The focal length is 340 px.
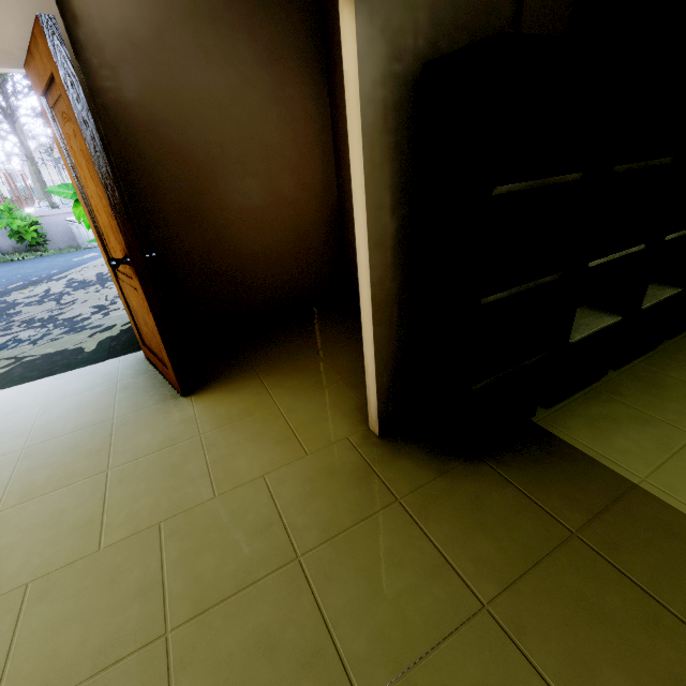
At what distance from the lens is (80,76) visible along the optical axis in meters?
2.29

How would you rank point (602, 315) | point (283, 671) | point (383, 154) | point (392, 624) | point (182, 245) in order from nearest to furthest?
point (283, 671) < point (392, 624) < point (383, 154) < point (602, 315) < point (182, 245)

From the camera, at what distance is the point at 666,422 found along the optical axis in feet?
6.09

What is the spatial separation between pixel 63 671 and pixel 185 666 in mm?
415

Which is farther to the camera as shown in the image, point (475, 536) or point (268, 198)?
point (268, 198)

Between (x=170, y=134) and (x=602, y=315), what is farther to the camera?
(x=170, y=134)

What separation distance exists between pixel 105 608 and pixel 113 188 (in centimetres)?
197

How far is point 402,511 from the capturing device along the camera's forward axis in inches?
60.5

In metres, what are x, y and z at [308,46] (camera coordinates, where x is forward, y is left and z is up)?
(2.88, 0.29, 2.49)

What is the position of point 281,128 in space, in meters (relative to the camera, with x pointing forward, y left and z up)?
(3.01, 0.54, 1.89)

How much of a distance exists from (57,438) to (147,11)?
9.65 ft

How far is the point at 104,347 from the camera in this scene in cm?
338

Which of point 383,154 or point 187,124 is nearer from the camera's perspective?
point 383,154

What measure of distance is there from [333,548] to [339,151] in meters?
3.19

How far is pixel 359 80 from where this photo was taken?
3.91 ft

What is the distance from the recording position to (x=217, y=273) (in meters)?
3.21

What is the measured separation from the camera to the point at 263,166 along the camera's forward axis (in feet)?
10.0

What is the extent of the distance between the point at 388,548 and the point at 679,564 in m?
1.05

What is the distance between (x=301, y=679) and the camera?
3.51 feet

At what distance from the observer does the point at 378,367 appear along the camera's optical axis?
175 centimetres

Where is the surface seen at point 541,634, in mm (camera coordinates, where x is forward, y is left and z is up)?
(1112, -645, -944)

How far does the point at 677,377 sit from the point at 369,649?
7.97 feet

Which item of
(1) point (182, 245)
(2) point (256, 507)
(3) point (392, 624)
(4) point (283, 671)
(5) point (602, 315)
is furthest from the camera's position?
(1) point (182, 245)
